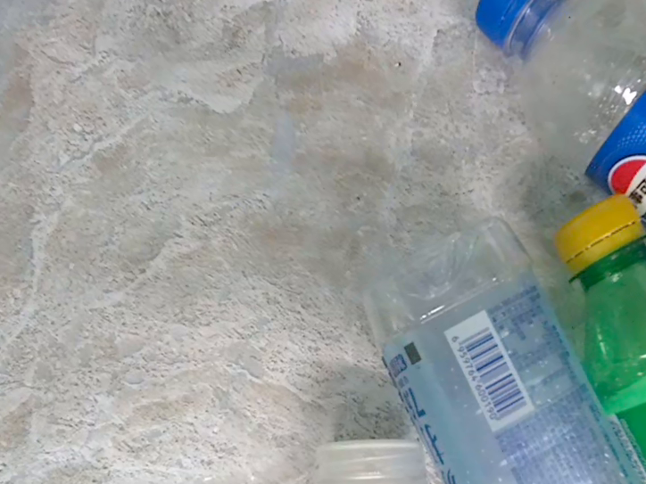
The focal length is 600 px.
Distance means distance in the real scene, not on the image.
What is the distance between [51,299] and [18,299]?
0.013m

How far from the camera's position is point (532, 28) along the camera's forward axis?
23.2 centimetres

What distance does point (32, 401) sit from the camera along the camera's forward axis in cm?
24.8

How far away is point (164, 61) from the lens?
0.280m

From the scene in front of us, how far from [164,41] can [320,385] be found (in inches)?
6.03

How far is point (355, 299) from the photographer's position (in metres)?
0.244

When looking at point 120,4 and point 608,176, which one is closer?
point 608,176

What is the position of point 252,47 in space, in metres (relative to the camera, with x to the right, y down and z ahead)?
(-0.028, -0.075, 0.277)

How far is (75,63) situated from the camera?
0.283m

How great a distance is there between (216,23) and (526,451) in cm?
21.1

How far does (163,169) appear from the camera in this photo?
267 mm

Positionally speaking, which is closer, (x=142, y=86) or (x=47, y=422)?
(x=47, y=422)

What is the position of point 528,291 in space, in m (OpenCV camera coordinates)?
(0.066, 0.015, 0.184)

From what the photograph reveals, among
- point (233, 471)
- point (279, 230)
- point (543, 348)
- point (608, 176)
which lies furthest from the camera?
point (279, 230)

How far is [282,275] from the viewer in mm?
250

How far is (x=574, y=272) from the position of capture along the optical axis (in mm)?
206

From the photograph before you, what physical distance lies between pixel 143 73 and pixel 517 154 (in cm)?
16.2

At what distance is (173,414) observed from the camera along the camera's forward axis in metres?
0.241

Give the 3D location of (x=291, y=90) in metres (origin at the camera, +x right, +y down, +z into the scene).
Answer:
(-0.011, -0.058, 0.270)

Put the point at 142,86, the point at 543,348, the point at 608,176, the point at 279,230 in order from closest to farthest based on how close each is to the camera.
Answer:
the point at 543,348
the point at 608,176
the point at 279,230
the point at 142,86

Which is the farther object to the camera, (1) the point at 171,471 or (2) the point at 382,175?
(2) the point at 382,175

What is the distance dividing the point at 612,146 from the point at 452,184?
6.7 centimetres

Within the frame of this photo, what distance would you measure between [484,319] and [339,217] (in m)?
0.090
